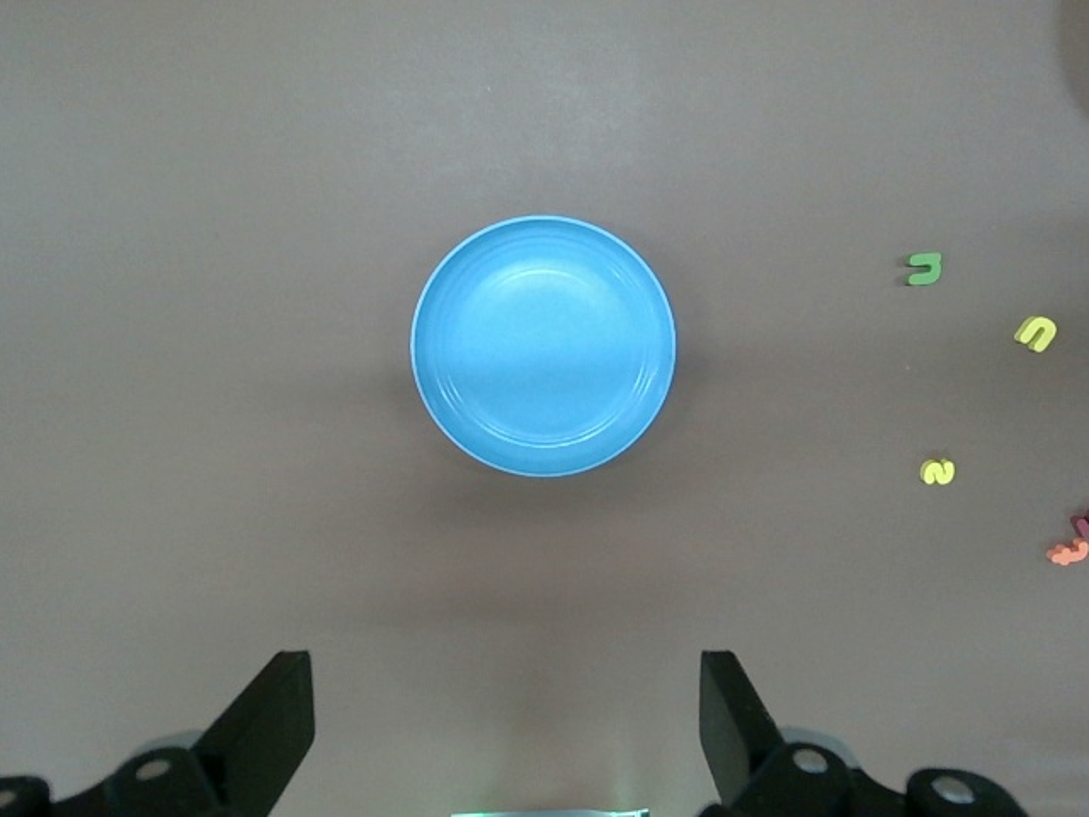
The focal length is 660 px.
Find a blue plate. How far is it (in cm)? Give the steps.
Position in the image: (541, 327)
Opposite edges: (412, 346), (674, 346)
Span in the image = 674 - 412 = 262 px
Actual span ≈ 19.6 cm
Distance = focal length * actual span / span in the image = 660 * 19.6 / 262 = 49.4 cm
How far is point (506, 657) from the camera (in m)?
0.589
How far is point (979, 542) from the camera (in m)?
0.565
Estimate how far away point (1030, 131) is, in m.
0.477
